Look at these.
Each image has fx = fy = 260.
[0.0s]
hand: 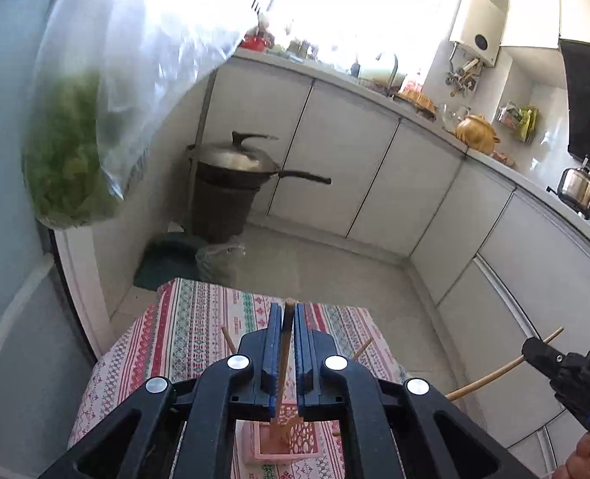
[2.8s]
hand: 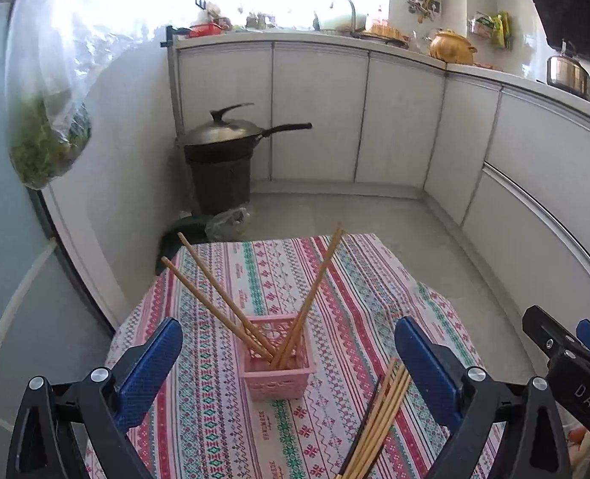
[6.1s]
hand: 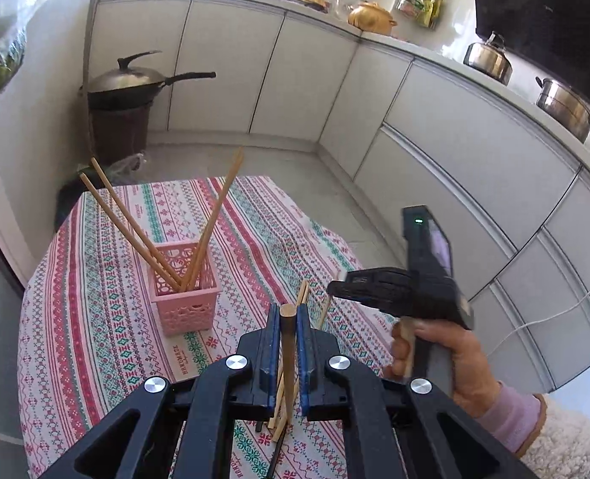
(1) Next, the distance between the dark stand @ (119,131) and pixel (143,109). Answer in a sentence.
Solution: I get 112 millimeters.
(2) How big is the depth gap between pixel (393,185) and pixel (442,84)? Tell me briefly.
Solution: Around 278 millimeters, I think.
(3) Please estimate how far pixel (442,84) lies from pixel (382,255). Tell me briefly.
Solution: Just about 698 millimeters.
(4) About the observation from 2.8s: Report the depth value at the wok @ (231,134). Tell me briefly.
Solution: About 809 millimeters from the camera.
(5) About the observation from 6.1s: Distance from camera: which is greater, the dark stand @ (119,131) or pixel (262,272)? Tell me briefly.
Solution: the dark stand @ (119,131)
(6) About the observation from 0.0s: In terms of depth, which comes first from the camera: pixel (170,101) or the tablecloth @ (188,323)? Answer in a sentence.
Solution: Pixel (170,101) is in front.
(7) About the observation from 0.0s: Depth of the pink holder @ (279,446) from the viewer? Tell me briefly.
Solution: 260 millimeters.
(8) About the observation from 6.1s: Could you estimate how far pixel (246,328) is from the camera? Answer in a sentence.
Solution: Its depth is about 343 millimeters.
